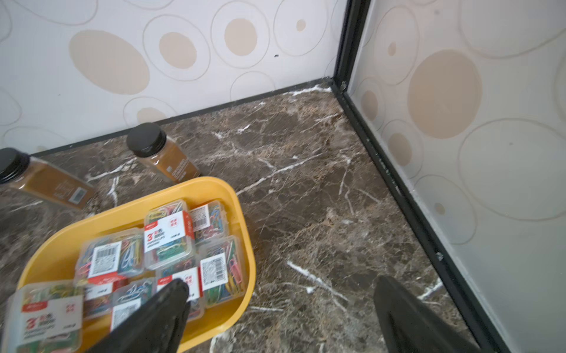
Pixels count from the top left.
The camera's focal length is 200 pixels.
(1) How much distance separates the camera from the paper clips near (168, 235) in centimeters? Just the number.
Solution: 24.2
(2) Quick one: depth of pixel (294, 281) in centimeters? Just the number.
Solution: 25.6
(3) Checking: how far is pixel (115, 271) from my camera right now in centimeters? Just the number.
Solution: 22.7
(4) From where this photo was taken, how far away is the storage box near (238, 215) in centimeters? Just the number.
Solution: 23.3
